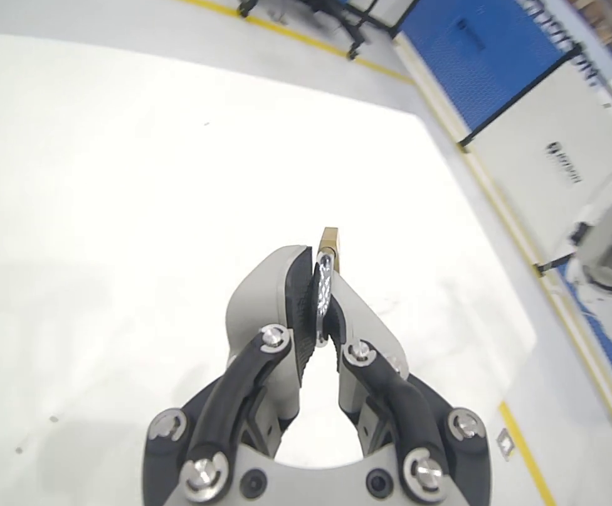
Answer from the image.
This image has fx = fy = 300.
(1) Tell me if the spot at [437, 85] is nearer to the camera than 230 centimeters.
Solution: no
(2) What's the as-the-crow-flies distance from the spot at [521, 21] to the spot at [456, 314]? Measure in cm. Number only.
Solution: 308
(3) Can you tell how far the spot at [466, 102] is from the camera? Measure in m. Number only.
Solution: 2.75
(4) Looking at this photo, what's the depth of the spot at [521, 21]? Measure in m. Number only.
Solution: 2.30
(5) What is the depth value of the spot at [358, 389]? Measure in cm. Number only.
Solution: 8
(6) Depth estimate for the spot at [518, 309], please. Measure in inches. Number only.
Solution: 24
